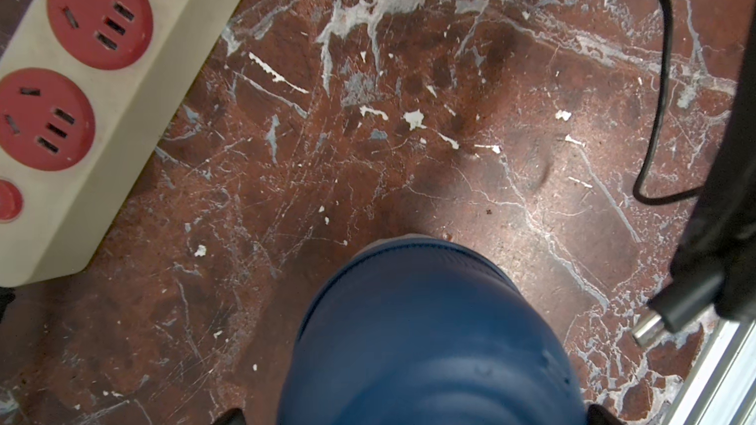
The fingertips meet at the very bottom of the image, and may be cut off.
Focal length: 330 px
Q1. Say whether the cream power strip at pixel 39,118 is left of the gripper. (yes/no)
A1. Yes.

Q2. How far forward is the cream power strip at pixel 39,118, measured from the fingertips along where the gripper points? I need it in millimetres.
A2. 73 mm.

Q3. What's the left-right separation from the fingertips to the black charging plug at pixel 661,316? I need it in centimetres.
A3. Right: 5 cm.

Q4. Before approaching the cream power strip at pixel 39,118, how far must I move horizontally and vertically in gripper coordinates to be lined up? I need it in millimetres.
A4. Left: 145 mm, up: 67 mm.

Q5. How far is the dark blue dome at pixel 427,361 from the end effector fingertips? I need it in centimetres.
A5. 3 cm.

